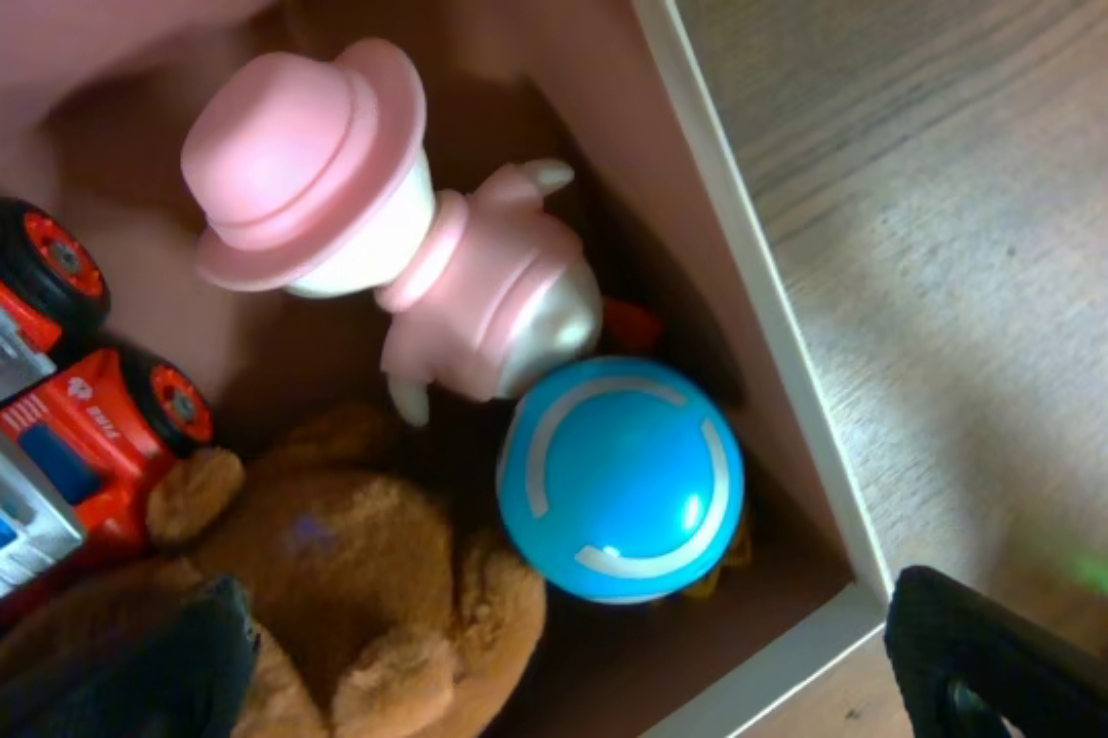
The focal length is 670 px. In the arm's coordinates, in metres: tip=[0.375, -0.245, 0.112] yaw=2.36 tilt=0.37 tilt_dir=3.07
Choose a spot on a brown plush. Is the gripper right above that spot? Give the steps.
Brown plush: at (394, 605)
Going straight down, the gripper lands at: (499, 466)
Offset right in the image ≈ -0.025 m
Offset up in the image ≈ -0.026 m
Image right, in the arm's axes = (cos(yaw), sin(yaw)) = (cos(2.36), sin(2.36)) = (-0.710, 0.704)
Image up, in the arm's axes = (-sin(yaw), cos(yaw)) = (-0.704, -0.710)
Move = offset right × image right + offset up × image up = -0.025 × (-0.710, 0.704) + (-0.026) × (-0.704, -0.710) = (0.036, 0.001) m
Goal = tip + move = (0.375, -0.245) + (0.036, 0.001) = (0.411, -0.244) m
Distance to move = √(0.036² + 0.001²) = 0.036 m
Lined up (within 0.02 m)? 0.036 ≥ 0.02, so no
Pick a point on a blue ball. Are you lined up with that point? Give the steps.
Blue ball: at (622, 462)
Going straight down, the gripper lands at: (499, 466)
Offset right in the image ≈ 0.023 m
Offset up in the image ≈ 0.005 m
Image right, in the arm's axes = (cos(yaw), sin(yaw)) = (cos(2.36), sin(2.36)) = (-0.710, 0.704)
Image up, in the arm's axes = (-sin(yaw), cos(yaw)) = (-0.704, -0.710)
Move = offset right × image right + offset up × image up = 0.023 × (-0.710, 0.704) + 0.005 × (-0.704, -0.710) = (-0.020, 0.013) m
Goal = tip + move = (0.375, -0.245) + (-0.020, 0.013) = (0.355, -0.232) m
Distance to move = √((-0.020)² + 0.013²) = 0.024 m
Lined up (within 0.02 m)? 0.024 ≥ 0.02, so no
